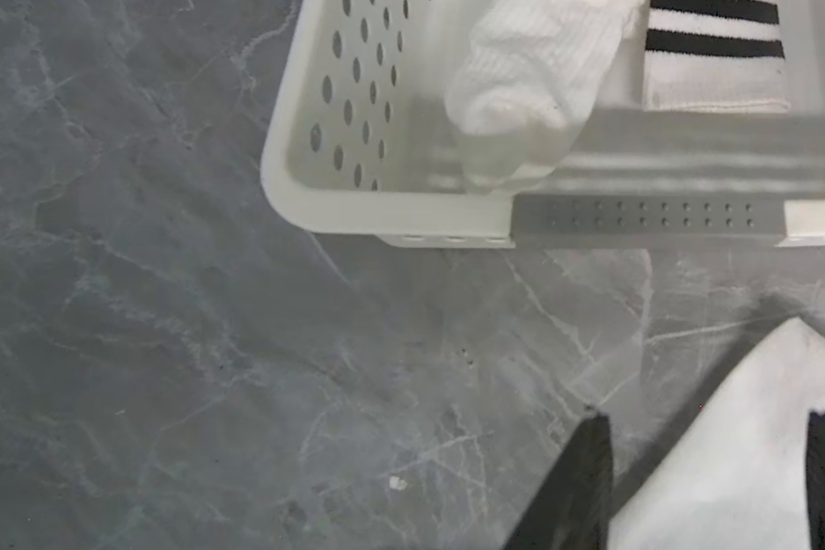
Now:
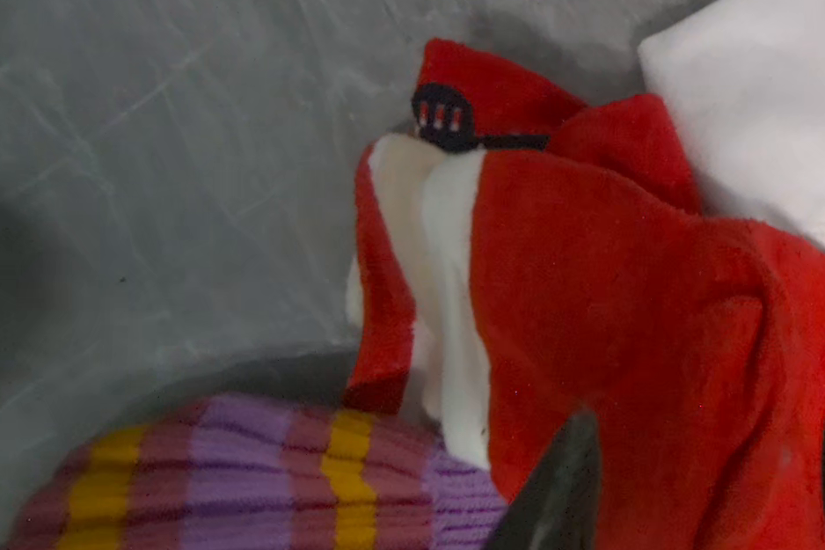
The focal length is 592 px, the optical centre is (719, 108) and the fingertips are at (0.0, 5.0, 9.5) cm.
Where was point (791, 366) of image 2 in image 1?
out of view
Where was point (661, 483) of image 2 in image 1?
out of view
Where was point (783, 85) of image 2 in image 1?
[728, 546]
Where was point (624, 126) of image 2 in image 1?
out of view
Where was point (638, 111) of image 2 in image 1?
out of view
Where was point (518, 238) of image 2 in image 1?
out of view
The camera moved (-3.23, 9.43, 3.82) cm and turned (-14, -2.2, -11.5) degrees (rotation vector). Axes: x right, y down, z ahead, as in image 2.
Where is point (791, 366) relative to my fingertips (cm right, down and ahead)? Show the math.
In image 1: out of view, so can't triangulate
Depth by eye ~ 13.3 cm
Right of the camera ~ 1.6 cm
Down from the camera ~ 5.4 cm
From the fingertips = (right, down, depth) - fingertips = (1.6, 5.4, 13.3) - (0.0, 5.0, 9.5) = (1.6, 0.4, 3.8) cm
Would closing now pinch that exact spot? no
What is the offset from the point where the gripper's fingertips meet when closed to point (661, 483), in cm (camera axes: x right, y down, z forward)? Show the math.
In image 1: out of view, so can't triangulate
Depth by eye ~ 11.5 cm
Right of the camera ~ -1.1 cm
Down from the camera ~ 6.8 cm
From the fingertips = (right, down, depth) - fingertips = (-1.1, 6.8, 11.5) - (0.0, 5.0, 9.5) = (-1.1, 1.8, 2.0) cm
Would closing now pinch that exact spot? no
